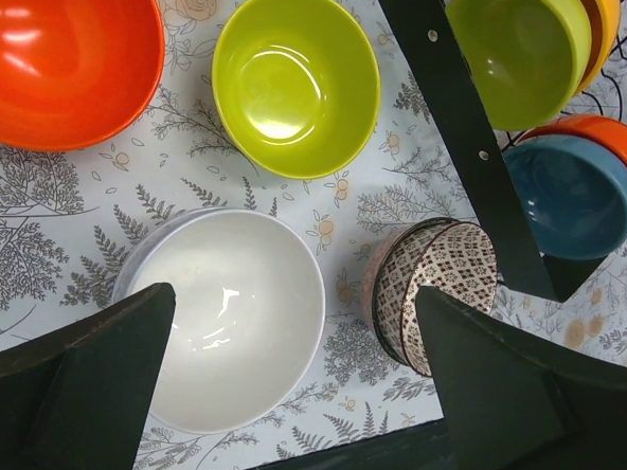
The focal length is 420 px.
farther from lens, the white bowl at (233, 314) or the orange bowl at (52, 60): The white bowl
depth reading for point (439, 70): 11.9 inches
point (458, 236) distance to camera: 12.6 inches
point (583, 454) vs point (195, 169) closest: Point (583, 454)
